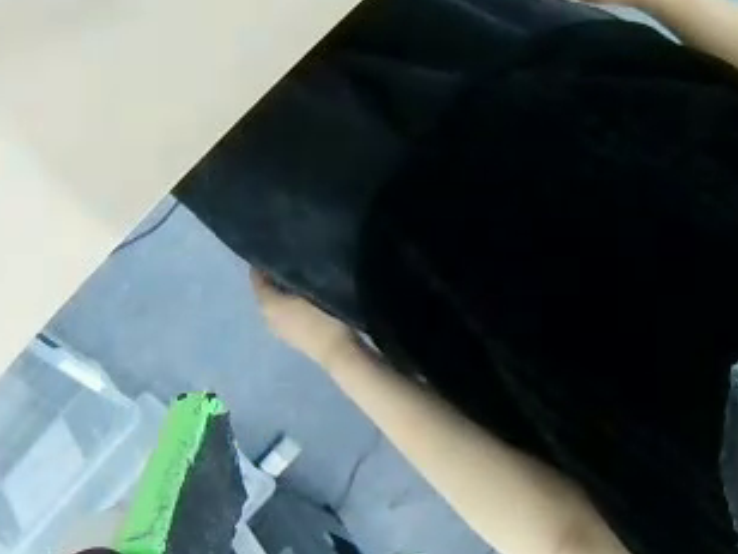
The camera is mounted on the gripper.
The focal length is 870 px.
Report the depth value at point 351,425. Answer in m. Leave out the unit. 2.25
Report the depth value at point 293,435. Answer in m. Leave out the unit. 2.14
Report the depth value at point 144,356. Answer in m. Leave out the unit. 1.78
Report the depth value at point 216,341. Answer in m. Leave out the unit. 1.88
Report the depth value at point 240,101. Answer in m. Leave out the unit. 0.58
